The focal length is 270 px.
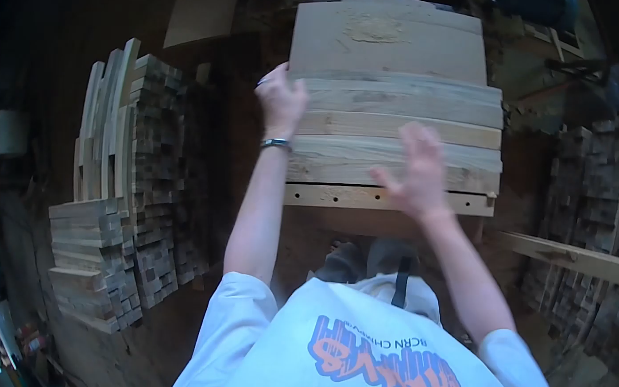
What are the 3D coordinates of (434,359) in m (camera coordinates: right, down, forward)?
(0.142, 0.196, 0.252)

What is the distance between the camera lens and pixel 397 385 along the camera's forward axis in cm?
20.7

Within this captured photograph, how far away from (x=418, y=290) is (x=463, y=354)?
222mm

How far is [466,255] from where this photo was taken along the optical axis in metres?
0.356

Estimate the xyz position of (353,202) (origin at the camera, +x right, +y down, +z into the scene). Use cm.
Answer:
(8.4, 1.7, 51.0)

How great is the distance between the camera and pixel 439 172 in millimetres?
407

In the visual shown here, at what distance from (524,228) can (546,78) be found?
0.954m

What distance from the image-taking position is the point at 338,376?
21.3cm

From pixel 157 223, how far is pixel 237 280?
2.618ft

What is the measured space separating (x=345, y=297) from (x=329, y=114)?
33.5cm

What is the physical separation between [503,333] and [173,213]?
1166mm

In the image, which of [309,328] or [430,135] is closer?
[309,328]

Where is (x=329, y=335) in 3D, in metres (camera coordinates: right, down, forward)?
(0.017, 0.157, 0.273)

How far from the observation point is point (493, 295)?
12.61 inches

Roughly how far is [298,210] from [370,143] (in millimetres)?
848

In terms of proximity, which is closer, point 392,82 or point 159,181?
point 392,82

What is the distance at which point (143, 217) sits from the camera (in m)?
0.848

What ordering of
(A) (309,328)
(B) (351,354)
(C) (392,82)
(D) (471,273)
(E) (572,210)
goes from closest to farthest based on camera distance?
(B) (351,354) → (A) (309,328) → (D) (471,273) → (C) (392,82) → (E) (572,210)

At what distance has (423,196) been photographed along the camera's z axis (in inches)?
15.71

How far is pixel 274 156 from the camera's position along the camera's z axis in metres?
0.392

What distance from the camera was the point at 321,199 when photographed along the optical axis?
518mm

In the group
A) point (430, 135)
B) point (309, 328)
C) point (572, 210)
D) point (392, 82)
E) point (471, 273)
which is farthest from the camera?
point (572, 210)
